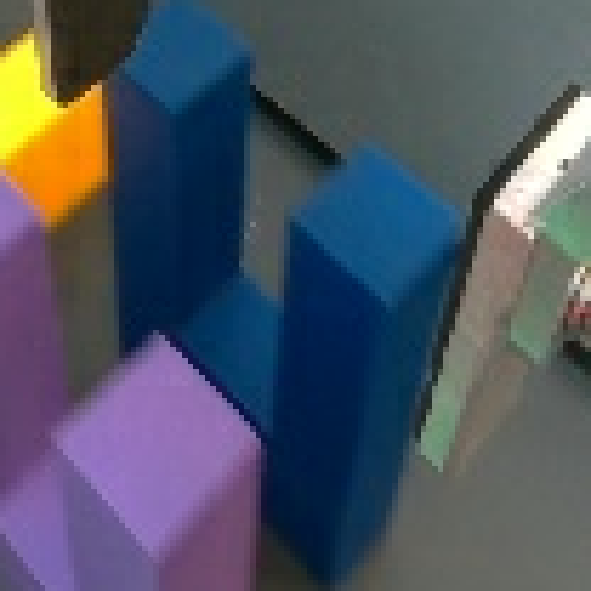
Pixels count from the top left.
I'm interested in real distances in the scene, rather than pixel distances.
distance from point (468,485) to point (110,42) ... 7.8 inches
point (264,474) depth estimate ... 10.7 inches
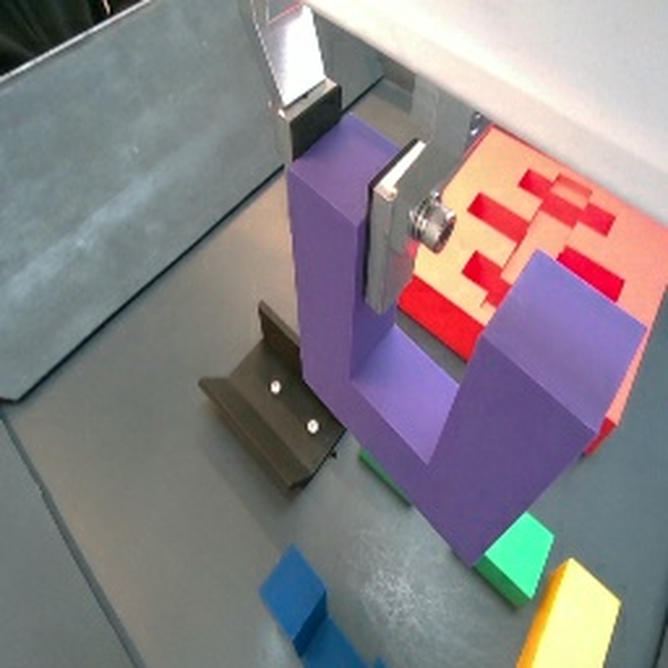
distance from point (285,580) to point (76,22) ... 42.2 inches
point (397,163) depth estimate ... 4.6 inches
